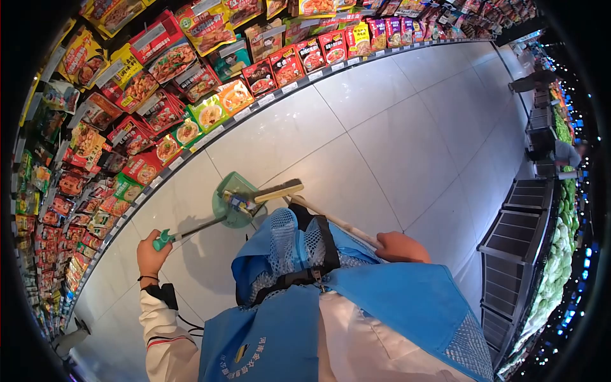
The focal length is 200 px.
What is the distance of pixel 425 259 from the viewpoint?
0.316 metres

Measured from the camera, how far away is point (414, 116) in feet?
4.097

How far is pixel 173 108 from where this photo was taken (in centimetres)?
62.6

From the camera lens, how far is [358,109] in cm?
119.4

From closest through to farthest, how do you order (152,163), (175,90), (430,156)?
(175,90) → (152,163) → (430,156)

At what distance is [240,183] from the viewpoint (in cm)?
109.6

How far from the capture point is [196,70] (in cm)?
49.4

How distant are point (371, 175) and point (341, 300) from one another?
3.666 ft

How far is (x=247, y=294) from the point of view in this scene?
12.93 inches

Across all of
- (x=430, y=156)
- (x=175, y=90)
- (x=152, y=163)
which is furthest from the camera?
(x=430, y=156)

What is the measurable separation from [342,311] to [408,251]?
0.240 metres

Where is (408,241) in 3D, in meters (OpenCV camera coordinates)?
(0.203, 0.088, 0.353)

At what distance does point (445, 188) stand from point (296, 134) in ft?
4.015

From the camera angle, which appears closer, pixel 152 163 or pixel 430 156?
pixel 152 163

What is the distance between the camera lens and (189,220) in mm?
1037

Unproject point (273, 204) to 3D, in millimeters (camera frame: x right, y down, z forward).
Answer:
(-192, 34, 1087)

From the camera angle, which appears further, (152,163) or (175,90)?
(152,163)

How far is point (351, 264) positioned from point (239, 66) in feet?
2.975

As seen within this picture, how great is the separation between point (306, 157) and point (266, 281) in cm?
94.5

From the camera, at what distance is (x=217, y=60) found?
0.607m

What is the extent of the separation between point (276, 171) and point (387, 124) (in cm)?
82.2

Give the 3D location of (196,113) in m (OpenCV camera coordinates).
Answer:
(-0.570, -0.433, 0.813)

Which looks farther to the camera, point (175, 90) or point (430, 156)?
point (430, 156)
